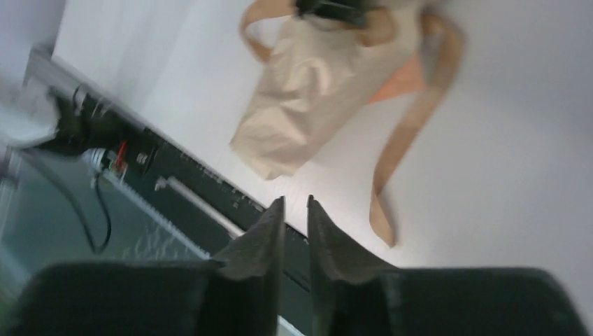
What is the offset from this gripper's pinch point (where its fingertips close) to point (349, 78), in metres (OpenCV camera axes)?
(0.058, -0.118, 0.190)

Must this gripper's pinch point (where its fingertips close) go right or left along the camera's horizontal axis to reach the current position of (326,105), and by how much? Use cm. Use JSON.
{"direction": "right", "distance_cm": 3.3}

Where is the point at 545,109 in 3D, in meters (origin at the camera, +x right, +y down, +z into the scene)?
(0.249, -0.059, 0.301)

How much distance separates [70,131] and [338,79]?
1.237 feet

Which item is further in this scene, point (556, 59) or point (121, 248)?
point (121, 248)

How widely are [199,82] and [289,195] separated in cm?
23.0

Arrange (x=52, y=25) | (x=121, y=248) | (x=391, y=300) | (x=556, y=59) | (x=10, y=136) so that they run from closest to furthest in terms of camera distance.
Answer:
(x=391, y=300) < (x=556, y=59) < (x=10, y=136) < (x=121, y=248) < (x=52, y=25)

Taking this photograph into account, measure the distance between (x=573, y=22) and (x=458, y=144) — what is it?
0.15 meters

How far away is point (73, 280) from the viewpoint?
3.1 cm

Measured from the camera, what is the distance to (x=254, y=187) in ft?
1.45

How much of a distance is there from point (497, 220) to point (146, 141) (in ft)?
1.72

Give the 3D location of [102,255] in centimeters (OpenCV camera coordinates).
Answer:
(-38.4, 17.1, 58.2)

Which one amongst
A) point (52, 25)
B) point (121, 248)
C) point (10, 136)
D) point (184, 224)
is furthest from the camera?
point (52, 25)

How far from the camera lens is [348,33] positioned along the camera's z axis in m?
0.33

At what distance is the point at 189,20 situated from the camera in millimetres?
472

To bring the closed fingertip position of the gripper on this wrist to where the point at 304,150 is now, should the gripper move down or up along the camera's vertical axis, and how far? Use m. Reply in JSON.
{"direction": "up", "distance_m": 0.038}

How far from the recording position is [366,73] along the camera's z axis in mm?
335

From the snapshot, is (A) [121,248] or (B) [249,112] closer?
(B) [249,112]

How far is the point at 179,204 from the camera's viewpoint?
0.50m

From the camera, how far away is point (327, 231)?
0.324 feet

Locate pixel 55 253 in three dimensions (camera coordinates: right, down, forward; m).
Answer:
(-0.530, 0.186, 0.649)

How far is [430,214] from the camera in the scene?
0.35 metres

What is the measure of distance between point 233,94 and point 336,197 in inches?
8.41

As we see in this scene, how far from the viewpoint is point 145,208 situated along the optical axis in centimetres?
52.8

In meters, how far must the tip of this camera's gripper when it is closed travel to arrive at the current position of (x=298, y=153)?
0.22

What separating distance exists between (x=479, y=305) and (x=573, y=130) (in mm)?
368

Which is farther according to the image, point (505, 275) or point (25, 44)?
point (25, 44)
